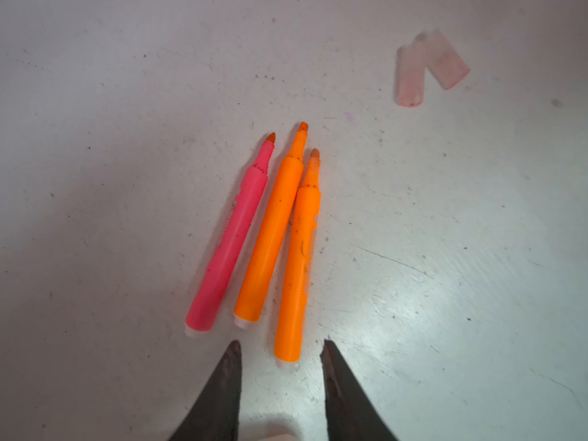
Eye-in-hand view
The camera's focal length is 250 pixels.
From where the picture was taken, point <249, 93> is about 6.6 inches away.
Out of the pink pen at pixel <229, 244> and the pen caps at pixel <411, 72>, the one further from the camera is the pen caps.
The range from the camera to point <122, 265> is 5.8 inches.
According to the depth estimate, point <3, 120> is 6.0 inches from the camera.
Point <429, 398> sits 6.0 inches from the camera.
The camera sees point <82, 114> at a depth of 6.2 inches.
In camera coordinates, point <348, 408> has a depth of 2.6 inches.
